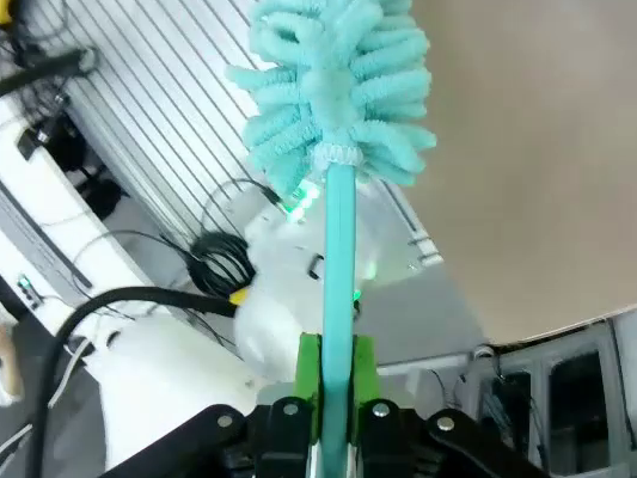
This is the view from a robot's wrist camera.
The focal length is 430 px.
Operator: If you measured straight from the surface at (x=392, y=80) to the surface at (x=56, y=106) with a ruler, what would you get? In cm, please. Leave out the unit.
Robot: 61.5
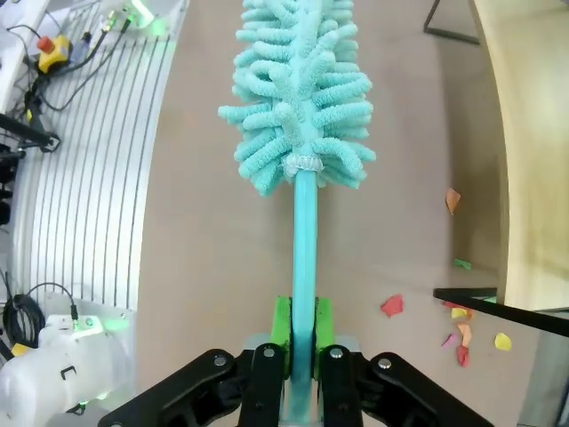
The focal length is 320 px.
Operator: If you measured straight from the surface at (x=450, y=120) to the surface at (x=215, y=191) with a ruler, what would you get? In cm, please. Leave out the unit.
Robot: 34.0
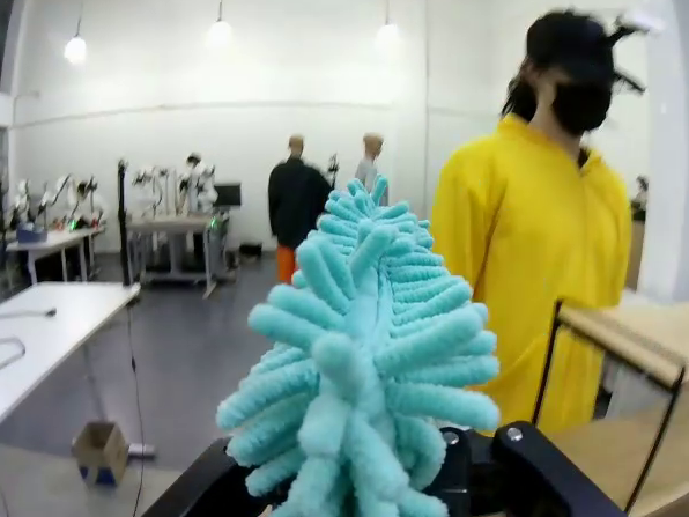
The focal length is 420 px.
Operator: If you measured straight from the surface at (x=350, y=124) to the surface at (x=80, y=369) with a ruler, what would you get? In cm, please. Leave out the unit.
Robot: 461.8
